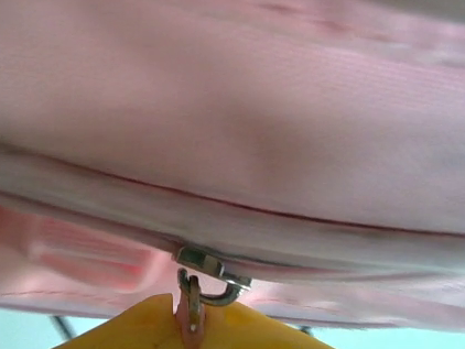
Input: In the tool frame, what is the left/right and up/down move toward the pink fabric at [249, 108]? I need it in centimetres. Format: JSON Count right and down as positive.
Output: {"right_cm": 1.6, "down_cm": -3.8}
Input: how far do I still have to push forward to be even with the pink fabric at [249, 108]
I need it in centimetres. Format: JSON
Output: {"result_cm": 3.0}
